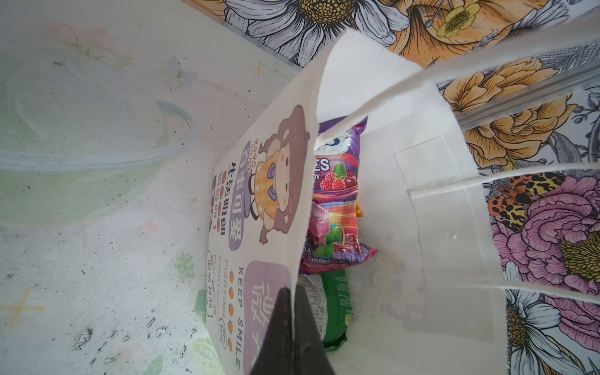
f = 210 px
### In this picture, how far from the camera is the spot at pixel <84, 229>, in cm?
Roughly 23.3 cm.

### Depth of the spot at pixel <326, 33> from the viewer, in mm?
Roughly 432 mm.

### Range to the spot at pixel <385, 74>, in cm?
Roughly 13.7 cm.

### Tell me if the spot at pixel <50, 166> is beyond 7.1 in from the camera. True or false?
True.

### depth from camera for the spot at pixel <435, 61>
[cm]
Roughly 48.1 cm.

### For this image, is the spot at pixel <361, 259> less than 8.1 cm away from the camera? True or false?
False.

